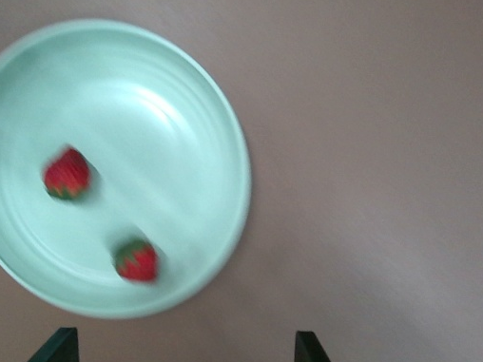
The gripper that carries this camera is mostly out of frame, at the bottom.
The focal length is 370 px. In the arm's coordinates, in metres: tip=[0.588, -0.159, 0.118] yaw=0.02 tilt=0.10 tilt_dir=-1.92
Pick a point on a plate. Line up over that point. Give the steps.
Plate: at (105, 88)
Going straight down, the gripper lands at: (200, 274)
Gap right in the picture ≈ -0.064 m
Gap up in the picture ≈ 0.131 m
Picture right, in the arm's axes = (cos(yaw), sin(yaw)) = (cos(0.02), sin(0.02)) = (1.000, 0.020)
Picture up, in the arm's axes = (-sin(yaw), cos(yaw)) = (-0.020, 1.000)
Move = gap right × picture right + gap up × picture up = -0.064 × (1.000, 0.020) + 0.131 × (-0.020, 1.000) = (-0.067, 0.130) m
Target = tip + move = (0.588, -0.159) + (-0.067, 0.130) = (0.521, -0.029) m
Length of the move = √((-0.067)² + 0.130²) = 0.146 m
Lined up already (within 0.02 m)? 0.146 ≥ 0.02, so no
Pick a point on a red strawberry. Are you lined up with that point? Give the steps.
Red strawberry: at (67, 174)
Going straight down, the gripper lands at: (200, 274)
Gap right in the picture ≈ -0.090 m
Gap up in the picture ≈ 0.073 m
Picture right, in the arm's axes = (cos(yaw), sin(yaw)) = (cos(0.02), sin(0.02)) = (1.000, 0.020)
Picture up, in the arm's axes = (-sin(yaw), cos(yaw)) = (-0.020, 1.000)
Move = gap right × picture right + gap up × picture up = -0.090 × (1.000, 0.020) + 0.073 × (-0.020, 1.000) = (-0.091, 0.071) m
Target = tip + move = (0.588, -0.159) + (-0.091, 0.071) = (0.497, -0.088) m
Length of the move = √((-0.091)² + 0.071²) = 0.115 m
Lined up (within 0.02 m)? 0.115 ≥ 0.02, so no
